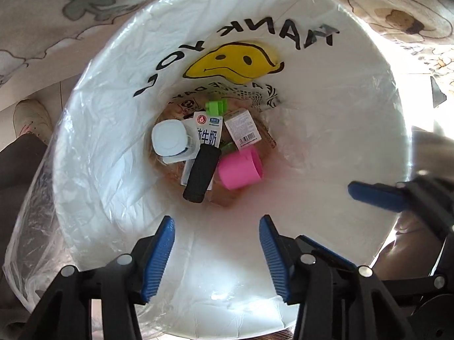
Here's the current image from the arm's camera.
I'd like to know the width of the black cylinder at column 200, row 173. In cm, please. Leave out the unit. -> 3.4
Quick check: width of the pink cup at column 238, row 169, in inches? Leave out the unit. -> 2.7
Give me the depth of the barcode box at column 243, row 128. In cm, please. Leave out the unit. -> 31.4
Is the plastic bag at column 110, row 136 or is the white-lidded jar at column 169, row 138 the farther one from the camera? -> white-lidded jar
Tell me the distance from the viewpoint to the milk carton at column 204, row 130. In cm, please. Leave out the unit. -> 30.4
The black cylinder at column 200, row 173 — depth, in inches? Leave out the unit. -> 11.9
